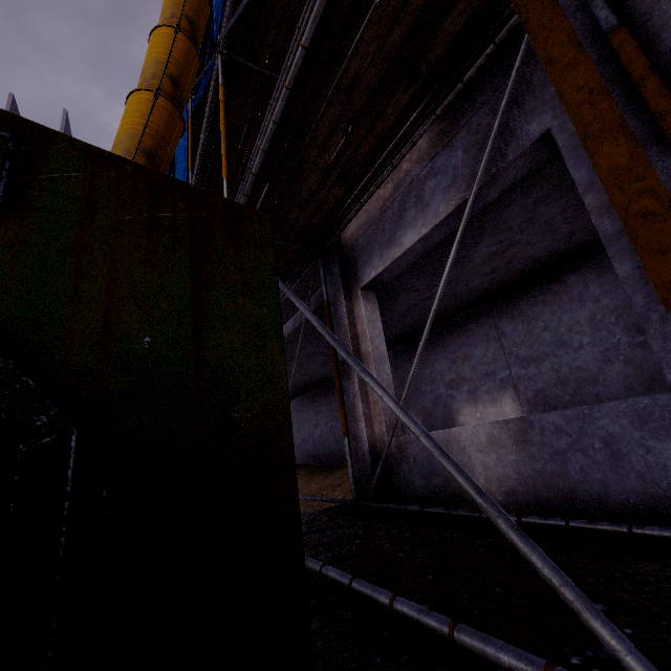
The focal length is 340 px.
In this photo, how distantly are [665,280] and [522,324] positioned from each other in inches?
276

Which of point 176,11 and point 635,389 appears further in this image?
point 635,389

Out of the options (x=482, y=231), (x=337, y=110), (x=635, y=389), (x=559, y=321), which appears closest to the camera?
(x=337, y=110)

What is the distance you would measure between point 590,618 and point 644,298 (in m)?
2.20

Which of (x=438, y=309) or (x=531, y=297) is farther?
(x=438, y=309)

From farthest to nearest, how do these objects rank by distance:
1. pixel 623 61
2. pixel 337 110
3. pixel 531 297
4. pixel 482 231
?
pixel 531 297
pixel 482 231
pixel 337 110
pixel 623 61

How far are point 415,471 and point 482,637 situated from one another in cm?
292

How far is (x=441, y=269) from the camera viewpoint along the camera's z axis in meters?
5.94

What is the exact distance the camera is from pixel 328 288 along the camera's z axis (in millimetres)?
5660

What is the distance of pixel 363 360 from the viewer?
4.96m

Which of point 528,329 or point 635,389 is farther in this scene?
point 528,329

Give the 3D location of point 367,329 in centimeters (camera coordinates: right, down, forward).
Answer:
(47, -8, 491)

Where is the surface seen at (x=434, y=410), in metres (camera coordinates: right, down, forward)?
(2.64, 2.00, 8.95)

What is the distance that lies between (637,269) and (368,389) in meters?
3.24

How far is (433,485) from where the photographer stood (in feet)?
12.1

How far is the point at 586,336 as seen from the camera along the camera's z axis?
5977 mm

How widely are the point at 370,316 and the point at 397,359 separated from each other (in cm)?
556

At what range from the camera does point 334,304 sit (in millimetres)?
5453

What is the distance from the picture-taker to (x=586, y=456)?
245 cm

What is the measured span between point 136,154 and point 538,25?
281 cm

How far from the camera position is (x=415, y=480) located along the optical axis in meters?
3.93

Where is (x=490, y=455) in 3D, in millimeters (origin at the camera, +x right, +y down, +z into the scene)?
(1439, 1117, 3121)

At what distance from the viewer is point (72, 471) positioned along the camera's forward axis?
70 cm
